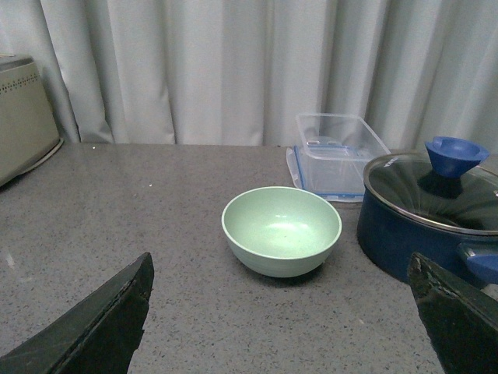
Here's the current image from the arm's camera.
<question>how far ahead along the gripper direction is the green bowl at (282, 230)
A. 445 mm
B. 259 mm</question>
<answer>B.</answer>
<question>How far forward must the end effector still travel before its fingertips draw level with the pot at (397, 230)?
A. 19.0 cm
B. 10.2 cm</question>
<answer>A.</answer>
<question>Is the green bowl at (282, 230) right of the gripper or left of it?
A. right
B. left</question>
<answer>A.</answer>
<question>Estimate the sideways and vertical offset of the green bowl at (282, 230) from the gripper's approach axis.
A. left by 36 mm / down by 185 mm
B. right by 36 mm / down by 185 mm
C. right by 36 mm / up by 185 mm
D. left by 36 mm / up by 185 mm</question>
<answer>B.</answer>
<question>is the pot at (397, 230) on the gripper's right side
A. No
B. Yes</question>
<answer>B.</answer>
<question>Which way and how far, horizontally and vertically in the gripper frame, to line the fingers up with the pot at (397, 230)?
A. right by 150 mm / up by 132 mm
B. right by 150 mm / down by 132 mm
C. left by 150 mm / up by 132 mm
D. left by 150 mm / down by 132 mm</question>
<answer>B.</answer>
